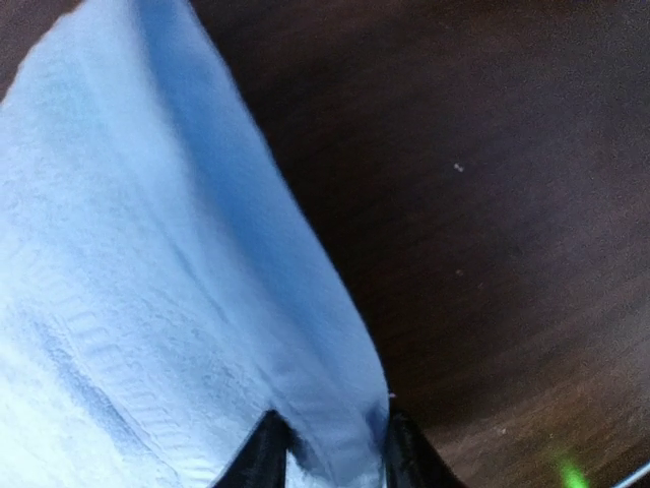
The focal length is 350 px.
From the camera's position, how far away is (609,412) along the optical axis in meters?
0.09

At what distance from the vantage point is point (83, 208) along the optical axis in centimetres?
7.1

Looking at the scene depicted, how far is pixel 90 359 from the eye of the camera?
82 mm

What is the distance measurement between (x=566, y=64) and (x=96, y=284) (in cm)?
13.1

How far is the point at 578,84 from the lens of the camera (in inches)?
2.51

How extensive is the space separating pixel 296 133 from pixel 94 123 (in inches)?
1.93

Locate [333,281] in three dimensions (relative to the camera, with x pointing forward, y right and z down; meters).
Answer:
(0.078, 0.001, 0.009)

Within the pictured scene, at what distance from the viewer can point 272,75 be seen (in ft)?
0.22

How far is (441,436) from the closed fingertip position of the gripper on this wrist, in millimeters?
34

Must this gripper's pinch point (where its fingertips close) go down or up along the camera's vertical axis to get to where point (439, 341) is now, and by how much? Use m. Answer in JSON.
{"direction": "up", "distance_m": 0.029}

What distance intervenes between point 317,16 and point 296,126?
26 millimetres

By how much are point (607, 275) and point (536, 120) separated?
50 millimetres

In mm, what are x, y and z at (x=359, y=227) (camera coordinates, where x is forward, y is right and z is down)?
(77, 6, -3)

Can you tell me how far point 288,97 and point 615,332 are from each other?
0.12 m

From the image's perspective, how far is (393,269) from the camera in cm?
7.9

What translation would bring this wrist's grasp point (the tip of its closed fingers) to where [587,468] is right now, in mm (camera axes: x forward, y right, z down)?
(9, 114, 47)

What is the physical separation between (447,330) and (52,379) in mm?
129

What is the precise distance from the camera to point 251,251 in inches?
2.89

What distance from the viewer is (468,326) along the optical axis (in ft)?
0.27

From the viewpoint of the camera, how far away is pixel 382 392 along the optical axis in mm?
85

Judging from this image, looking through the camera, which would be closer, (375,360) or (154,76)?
(154,76)

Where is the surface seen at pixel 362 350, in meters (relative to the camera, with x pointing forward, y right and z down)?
(0.082, 0.008, 0.027)

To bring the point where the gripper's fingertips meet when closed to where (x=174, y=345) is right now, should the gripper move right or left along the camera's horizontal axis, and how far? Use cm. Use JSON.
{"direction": "left", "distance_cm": 4.1}
